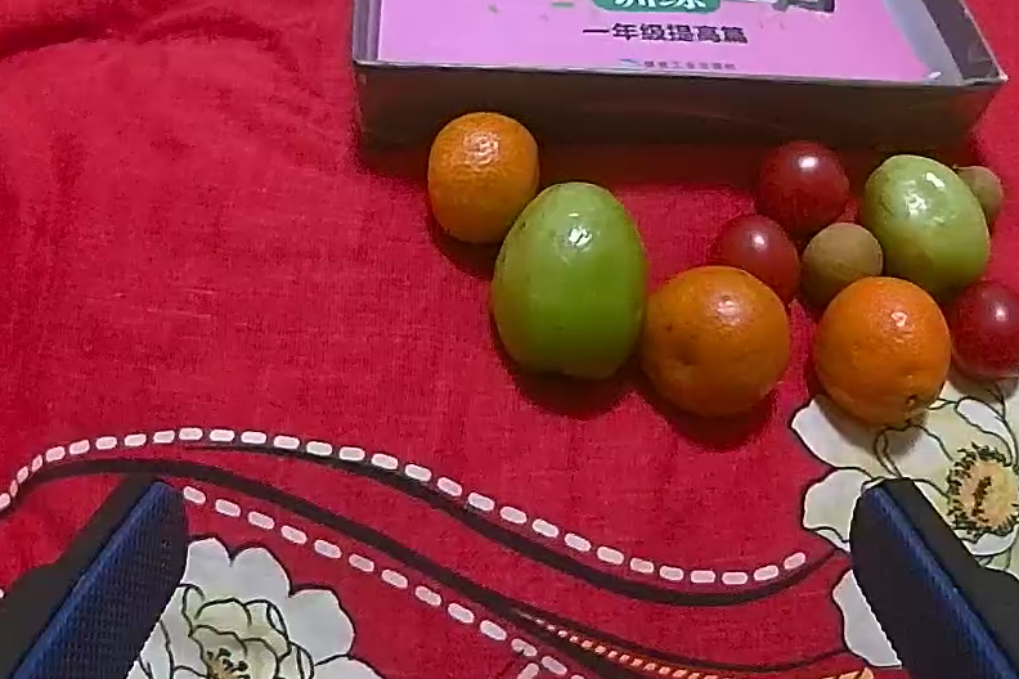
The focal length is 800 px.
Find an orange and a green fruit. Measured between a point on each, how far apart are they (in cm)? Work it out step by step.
Orange: at (717, 329), depth ~ 20.2 cm
Green fruit: at (574, 271), depth ~ 20.3 cm
Gap across the image ~ 4.0 cm
Depth gap = 20.3 - 20.2 = 0.1 cm
Straight-line distance = sqrt(gap across the image**2 + depth gap**2) = sqrt(4.0**2 + 0.1**2) = 4.0 cm
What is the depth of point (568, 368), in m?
0.21
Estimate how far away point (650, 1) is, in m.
0.29
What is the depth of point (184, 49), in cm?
27.1
